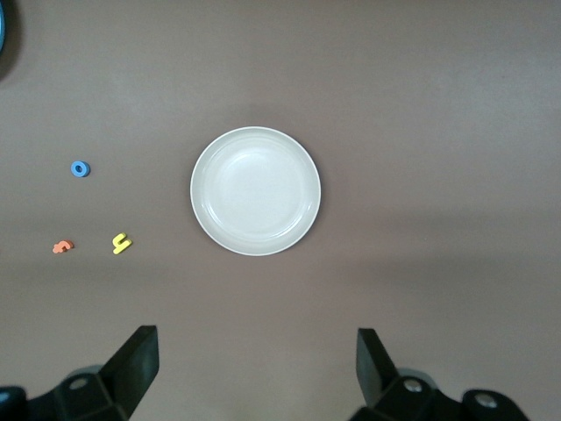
Q: Which way is the beige plate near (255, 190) from the hand, and how far along each of the hand's axes? Give it in centimetres. Just the number. Count right and up and forward as positive.
A: [-2.9, 4.9, 38.1]
